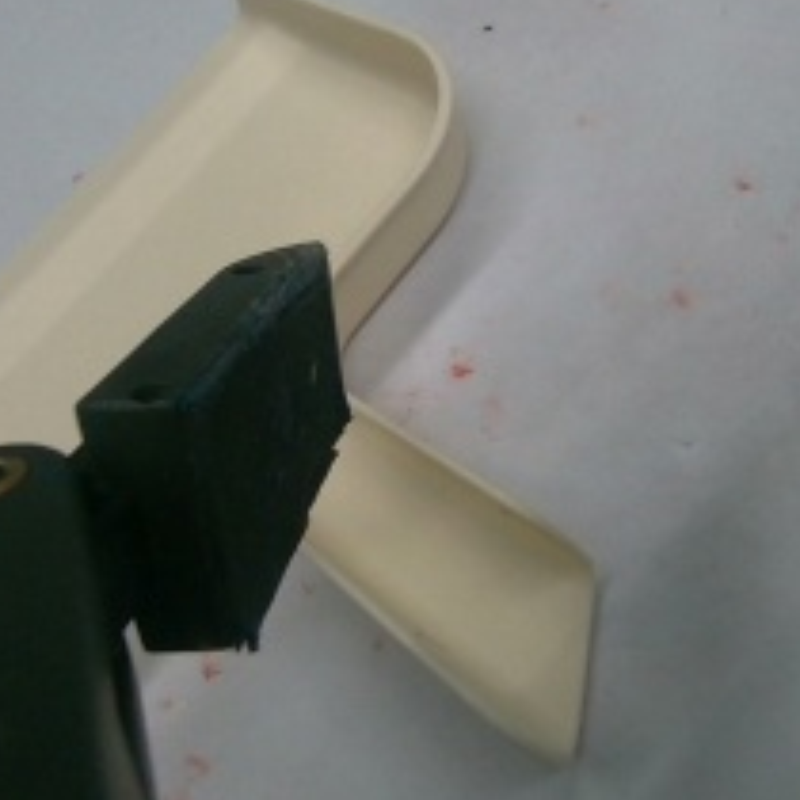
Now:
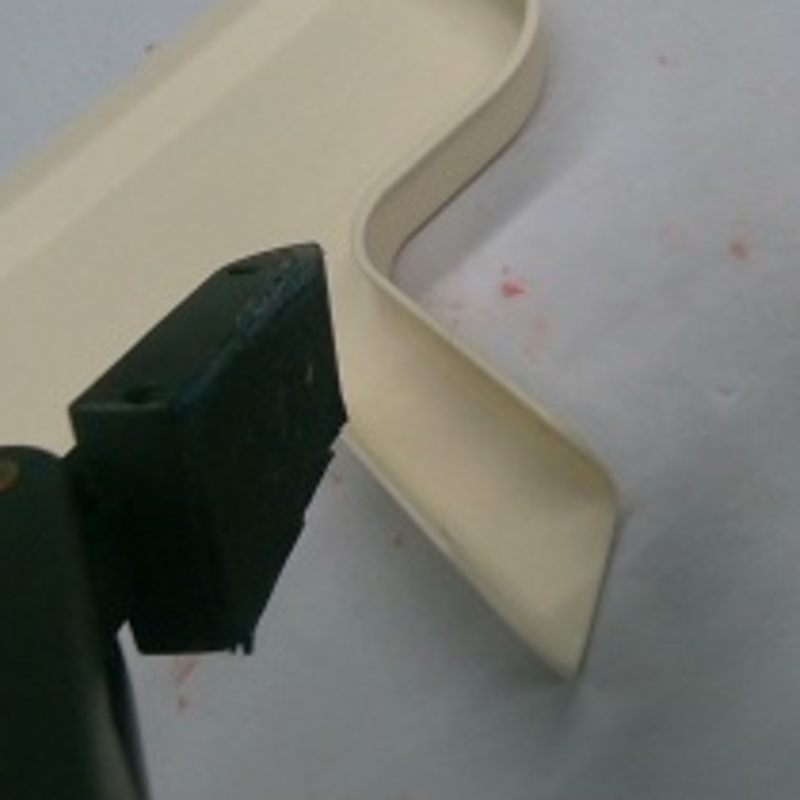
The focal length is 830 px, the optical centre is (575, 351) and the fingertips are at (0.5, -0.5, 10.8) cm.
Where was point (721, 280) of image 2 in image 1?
[667, 331]
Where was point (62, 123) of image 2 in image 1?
out of view
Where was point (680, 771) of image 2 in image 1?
out of view
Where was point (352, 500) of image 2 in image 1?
[323, 610]
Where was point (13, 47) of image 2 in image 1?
out of view
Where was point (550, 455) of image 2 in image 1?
[516, 536]
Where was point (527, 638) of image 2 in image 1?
[517, 733]
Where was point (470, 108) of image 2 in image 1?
[396, 197]
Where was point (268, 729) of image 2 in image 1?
out of view
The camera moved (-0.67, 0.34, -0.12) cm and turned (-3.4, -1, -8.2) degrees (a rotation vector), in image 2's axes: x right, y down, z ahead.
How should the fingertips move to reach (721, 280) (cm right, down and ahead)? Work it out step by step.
In image 1: (667, 331)
Lens distortion: small
Without the rotation = (667, 331) rotated by (3.4, 1, 8.2) degrees = (687, 296)
Parallax in x = 687 − 721 = -34 px
Pixels from centre = 687 − 575 = 112 px
Depth = (focal length × move right − pixels from centre × move ahead) ÷ parallax = (830 × (-0.67) − 112 × (-0.12)) ÷ (-34) = (-556.1 − (-13.44)) ÷ (-34) = -542.66 ÷ (-34) = 16.0 cm
Right of the camera = (x − centre x) × depth ÷ focal length = (721 − 575) × 16.0 ÷ 830 = 2.8 cm
Down from the camera = (y − centre y) × depth ÷ focal length = (280 − 351) × 16.0 ÷ 830 = -1.4 cm
From the fingertips = (right, down, depth) − fingertips = (2.8, -1.4, 16.0) − (0.5, -0.5, 10.8) = (2.3, -0.9, 5.2) cm
If I closed now, would that point be between the fingertips? no
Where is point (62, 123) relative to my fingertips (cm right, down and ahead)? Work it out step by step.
In image 1: out of view, so can't triangulate
Depth ≈ 21.4 cm
Right of the camera ≈ -13.4 cm
Down from the camera ≈ -5.9 cm
From the fingertips = (right, down, depth) − fingertips = (-13.4, -5.9, 21.4) − (0.5, -0.5, 10.8) = (-13.9, -5.4, 10.6) cm
If I closed now, would that point be between the fingertips? no
